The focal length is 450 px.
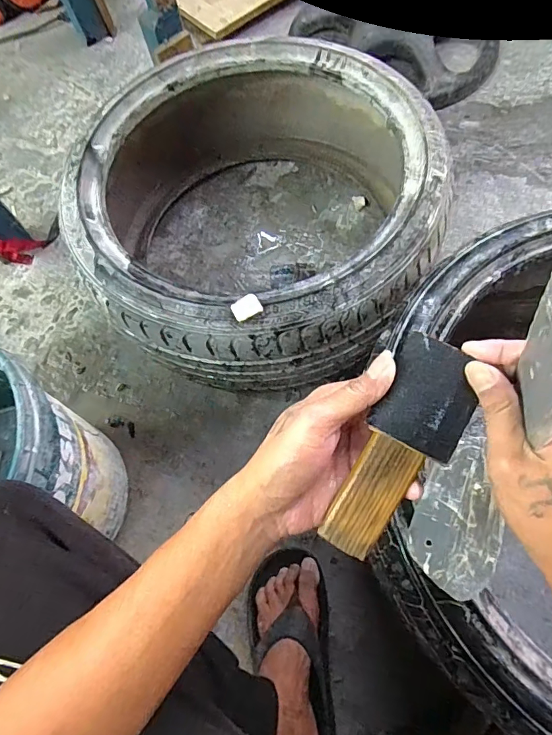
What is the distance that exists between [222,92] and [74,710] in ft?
3.258

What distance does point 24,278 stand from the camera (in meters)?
0.925

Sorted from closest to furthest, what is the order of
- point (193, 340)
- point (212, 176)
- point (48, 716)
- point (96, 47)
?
1. point (48, 716)
2. point (193, 340)
3. point (212, 176)
4. point (96, 47)

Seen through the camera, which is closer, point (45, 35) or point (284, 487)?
point (284, 487)

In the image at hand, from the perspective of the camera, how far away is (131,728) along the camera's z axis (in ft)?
0.910

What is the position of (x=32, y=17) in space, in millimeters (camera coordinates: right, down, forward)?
(-685, -987, 1270)

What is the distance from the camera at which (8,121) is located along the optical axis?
1.100 metres

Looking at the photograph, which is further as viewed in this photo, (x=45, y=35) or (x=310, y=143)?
(x=45, y=35)

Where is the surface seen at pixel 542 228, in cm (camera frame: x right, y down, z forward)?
(33.2, -17.3, 56.2)

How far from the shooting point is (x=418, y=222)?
1.970 feet

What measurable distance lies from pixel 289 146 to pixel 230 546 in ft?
2.935

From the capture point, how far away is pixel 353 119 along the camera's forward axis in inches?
35.89

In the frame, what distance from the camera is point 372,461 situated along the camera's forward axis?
30.2 centimetres

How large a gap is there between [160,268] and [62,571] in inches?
25.69

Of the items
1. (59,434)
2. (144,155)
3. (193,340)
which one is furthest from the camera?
(144,155)

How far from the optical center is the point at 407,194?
62.5cm

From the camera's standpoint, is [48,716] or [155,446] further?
[155,446]

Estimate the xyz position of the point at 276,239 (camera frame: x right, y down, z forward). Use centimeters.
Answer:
(0.2, -25.5, 89.5)

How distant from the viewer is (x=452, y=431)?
0.285 metres

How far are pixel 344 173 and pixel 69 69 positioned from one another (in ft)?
2.606

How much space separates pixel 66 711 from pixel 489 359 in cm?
32.5

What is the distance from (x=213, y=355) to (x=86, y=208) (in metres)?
0.300

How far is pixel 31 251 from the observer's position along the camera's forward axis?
940 mm
